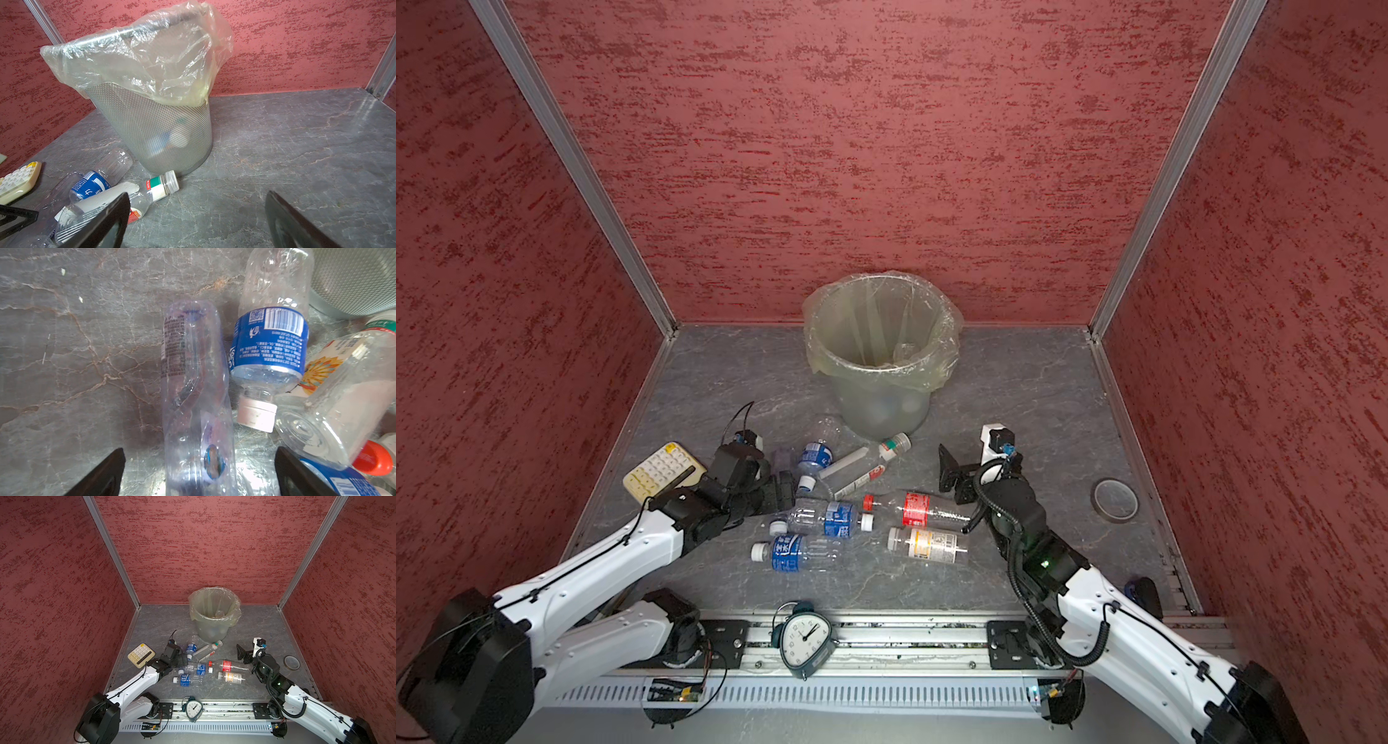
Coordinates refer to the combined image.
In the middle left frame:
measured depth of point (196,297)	17.1 centimeters
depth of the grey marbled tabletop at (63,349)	13.9 centimeters
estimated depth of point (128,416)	14.5 centimeters
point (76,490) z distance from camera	6.6 centimeters
